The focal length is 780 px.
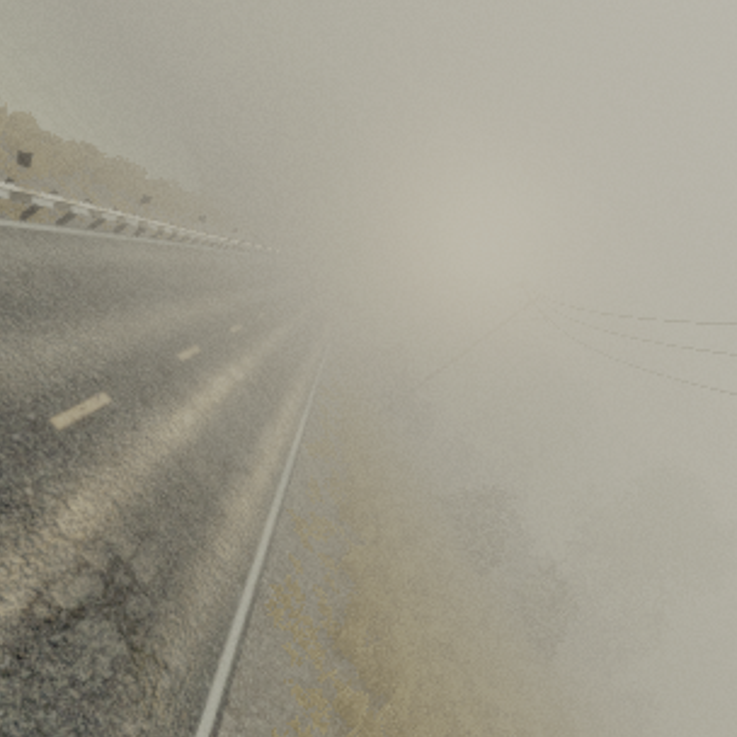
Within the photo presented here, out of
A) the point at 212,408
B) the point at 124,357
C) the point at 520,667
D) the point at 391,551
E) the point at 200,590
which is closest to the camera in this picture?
the point at 200,590

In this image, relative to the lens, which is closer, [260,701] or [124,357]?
[260,701]

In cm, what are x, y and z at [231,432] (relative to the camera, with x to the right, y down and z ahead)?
(-278, 139, 1768)

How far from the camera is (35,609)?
796cm

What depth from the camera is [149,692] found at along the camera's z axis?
28.1 feet

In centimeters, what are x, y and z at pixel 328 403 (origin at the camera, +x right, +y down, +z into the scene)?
(-145, 152, 3447)

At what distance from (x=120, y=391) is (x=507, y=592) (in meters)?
28.1

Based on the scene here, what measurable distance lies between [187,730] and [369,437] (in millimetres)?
26913

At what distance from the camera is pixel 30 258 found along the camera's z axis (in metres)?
15.0

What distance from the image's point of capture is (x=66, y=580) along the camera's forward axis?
343 inches

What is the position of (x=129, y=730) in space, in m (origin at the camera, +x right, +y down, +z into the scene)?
(-2.13, 3.39, 7.87)

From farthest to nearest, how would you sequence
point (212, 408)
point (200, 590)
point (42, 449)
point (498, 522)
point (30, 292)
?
point (498, 522) > point (212, 408) > point (30, 292) > point (200, 590) > point (42, 449)

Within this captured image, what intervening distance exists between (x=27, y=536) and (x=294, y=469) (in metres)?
12.5

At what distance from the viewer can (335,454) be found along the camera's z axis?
26.9m

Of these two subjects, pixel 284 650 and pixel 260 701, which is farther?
pixel 284 650

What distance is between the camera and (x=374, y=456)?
32841 millimetres

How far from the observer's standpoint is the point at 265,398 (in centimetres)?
2308

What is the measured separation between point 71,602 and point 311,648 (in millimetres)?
5884

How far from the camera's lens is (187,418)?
51.8 ft

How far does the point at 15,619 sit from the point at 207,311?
17.5 m

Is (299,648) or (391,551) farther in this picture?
(391,551)
